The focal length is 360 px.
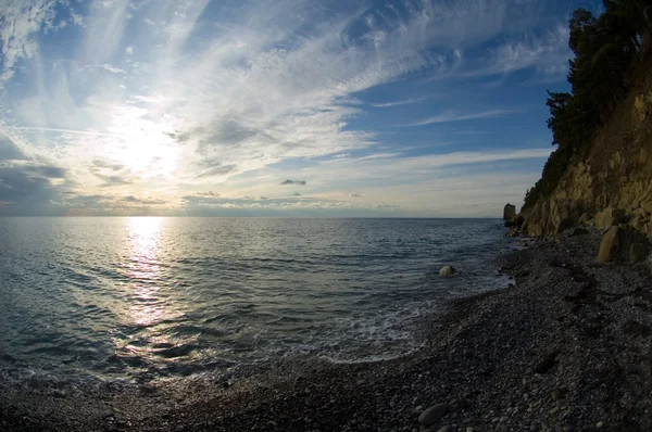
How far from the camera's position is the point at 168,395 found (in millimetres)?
10734

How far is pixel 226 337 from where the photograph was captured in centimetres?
1551

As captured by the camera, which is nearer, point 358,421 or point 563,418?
point 563,418

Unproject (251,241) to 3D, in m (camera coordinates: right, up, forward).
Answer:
(-14.02, -4.81, 66.94)

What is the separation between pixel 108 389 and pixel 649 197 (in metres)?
36.0

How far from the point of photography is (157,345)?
1480cm

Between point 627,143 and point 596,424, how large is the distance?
39.4 metres

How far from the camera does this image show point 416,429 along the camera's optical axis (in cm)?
732

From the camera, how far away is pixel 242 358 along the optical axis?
13.2 m

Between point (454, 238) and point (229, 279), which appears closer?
point (229, 279)

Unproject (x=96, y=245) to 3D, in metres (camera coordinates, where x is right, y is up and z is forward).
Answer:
(-40.43, -5.26, 62.50)

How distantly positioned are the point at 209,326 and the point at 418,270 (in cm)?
1901

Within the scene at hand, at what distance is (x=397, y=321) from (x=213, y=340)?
8.29 m

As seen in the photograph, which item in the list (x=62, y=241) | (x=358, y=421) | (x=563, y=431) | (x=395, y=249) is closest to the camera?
(x=563, y=431)

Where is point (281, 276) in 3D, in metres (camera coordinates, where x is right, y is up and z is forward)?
(-3.66, -5.02, 29.55)

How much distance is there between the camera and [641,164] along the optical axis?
30688 millimetres

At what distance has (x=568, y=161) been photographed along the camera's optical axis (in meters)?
59.0

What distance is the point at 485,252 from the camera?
137ft

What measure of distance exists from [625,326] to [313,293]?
1583 cm

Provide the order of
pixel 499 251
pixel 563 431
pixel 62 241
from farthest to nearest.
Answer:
pixel 62 241, pixel 499 251, pixel 563 431

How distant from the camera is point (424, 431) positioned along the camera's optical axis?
7094 mm

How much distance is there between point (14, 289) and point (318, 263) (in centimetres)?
2434
